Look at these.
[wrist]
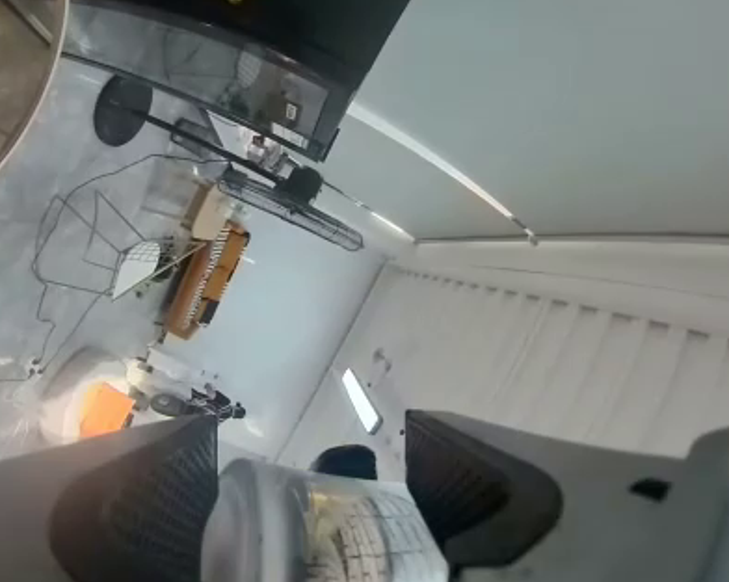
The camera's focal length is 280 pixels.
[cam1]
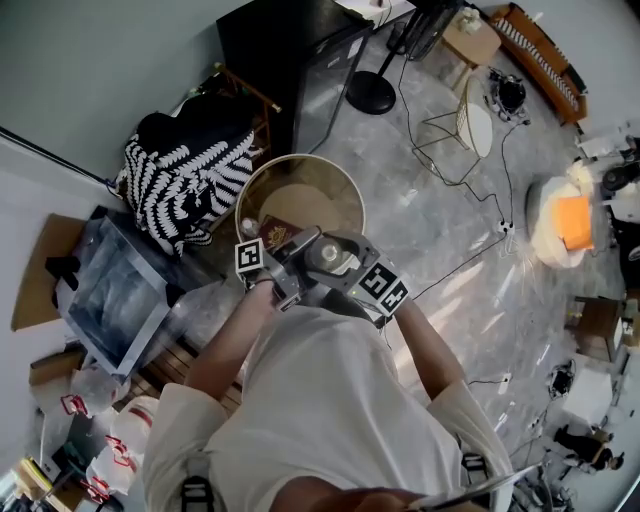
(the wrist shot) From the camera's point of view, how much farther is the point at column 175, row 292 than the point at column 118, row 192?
Roughly 2.0 m.
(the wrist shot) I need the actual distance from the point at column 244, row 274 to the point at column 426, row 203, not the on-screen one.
Around 2.8 m.
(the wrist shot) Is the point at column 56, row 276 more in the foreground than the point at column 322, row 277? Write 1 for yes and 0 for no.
1
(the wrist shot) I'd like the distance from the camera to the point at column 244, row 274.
It's 3.9 m away.
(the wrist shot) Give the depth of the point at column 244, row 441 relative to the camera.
It's roughly 4.3 m from the lens.
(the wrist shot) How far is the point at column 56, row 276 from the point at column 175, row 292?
roughly 2.5 m
